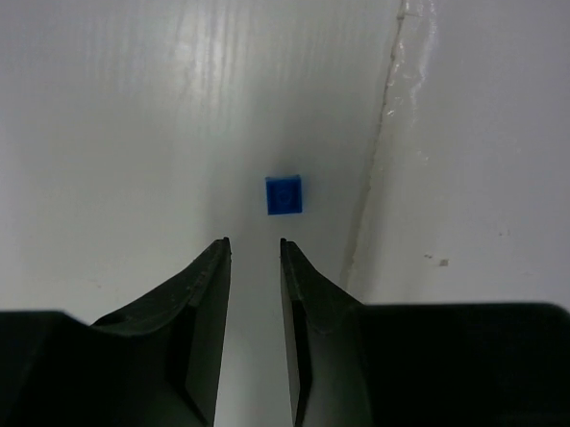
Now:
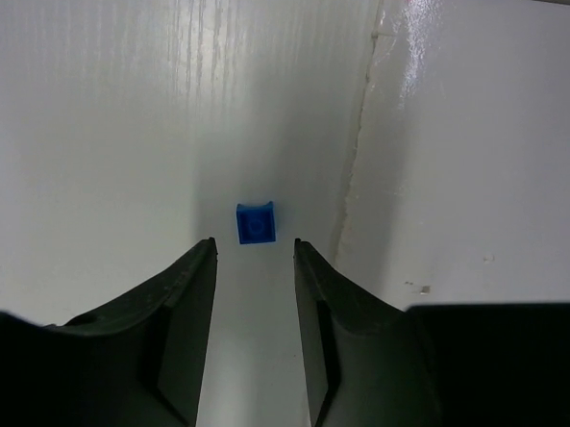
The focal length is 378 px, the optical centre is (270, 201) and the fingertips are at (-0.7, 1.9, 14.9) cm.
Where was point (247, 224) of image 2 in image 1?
[276, 195]
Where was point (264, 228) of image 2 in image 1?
[292, 199]
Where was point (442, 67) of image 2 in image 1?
[465, 48]
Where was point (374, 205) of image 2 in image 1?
[396, 178]
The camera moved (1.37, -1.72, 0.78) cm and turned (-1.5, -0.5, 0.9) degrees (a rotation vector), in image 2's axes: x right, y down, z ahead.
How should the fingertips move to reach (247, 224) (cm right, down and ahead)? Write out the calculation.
Match in image 1: (276, 195)
Lens distortion: small
Corrected for the turn = (276, 195) rotated by (1.5, 0.5, -0.9) degrees = (279, 185)
Shift in y = 185 - 224 = -39 px
Pixels from centre = 185 - 201 = -16 px
Depth = (focal length * move down - pixels from centre * move ahead) / shift = (378 * (-1.72) - (-16) * 0.78) / (-39) = (-650.16 - (-12.48)) / (-39) = -637.68 / (-39) = 16.4 cm
Right of the camera = (x - centre x) * depth / focal length = (247 - 270) * 16.4 / 378 = -1.0 cm
Down from the camera = (y - centre y) * depth / focal length = (224 - 201) * 16.4 / 378 = 1.0 cm
From the fingertips = (right, down, depth) - fingertips = (-1.0, 1.0, 16.4) - (-0.7, 1.9, 14.9) = (-0.3, -0.9, 1.5) cm
Would the fingertips close on that exact spot? no
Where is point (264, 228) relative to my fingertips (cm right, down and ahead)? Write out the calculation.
Match in image 1: (292, 199)
Lens distortion: small
Corrected for the turn = (292, 199) rotated by (1.5, 0.5, -0.9) degrees = (295, 189)
Shift in y = 189 - 228 = -39 px
Pixels from centre = 189 - 201 = -12 px
Depth = (focal length * move down - pixels from centre * move ahead) / shift = (378 * (-1.72) - (-12) * 0.78) / (-39) = (-650.16 - (-9.36)) / (-39) = -640.8 / (-39) = 16.4 cm
Right of the camera = (x - centre x) * depth / focal length = (264 - 270) * 16.4 / 378 = -0.3 cm
Down from the camera = (y - centre y) * depth / focal length = (228 - 201) * 16.4 / 378 = 1.2 cm
From the fingertips = (right, down, depth) - fingertips = (-0.3, 1.2, 16.4) - (-0.7, 1.9, 14.9) = (0.4, -0.7, 1.5) cm
Would the fingertips close on that exact spot? maybe
